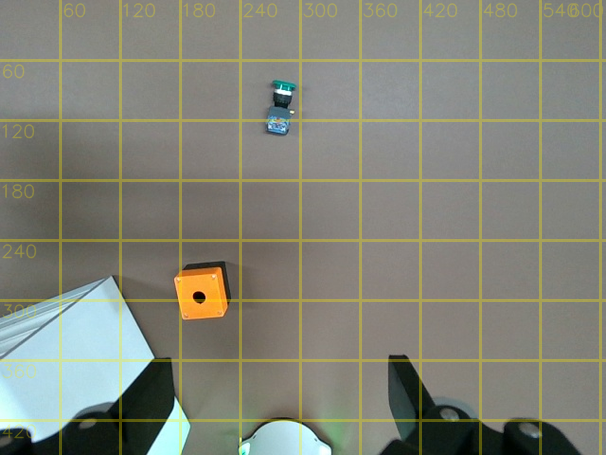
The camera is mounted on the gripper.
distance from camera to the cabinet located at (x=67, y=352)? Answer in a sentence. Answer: It's 50.5cm away.
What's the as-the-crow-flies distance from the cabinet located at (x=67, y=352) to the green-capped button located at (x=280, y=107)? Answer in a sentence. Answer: The distance is about 46.8cm.
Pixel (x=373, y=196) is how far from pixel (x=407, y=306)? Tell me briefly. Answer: Best guess: 21.7cm.
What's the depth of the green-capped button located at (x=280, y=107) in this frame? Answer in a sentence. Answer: I'd estimate 57.0cm.
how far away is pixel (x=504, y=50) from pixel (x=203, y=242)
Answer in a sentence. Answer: They're about 57.9cm apart.
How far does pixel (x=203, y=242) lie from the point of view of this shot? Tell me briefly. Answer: About 65.2cm.
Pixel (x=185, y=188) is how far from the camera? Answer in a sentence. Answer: It's 62.7cm away.
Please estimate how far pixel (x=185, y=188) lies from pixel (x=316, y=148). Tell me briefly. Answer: Looks like 23.4cm.
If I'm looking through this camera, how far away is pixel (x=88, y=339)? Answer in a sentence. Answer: It's roughly 55.3cm from the lens.
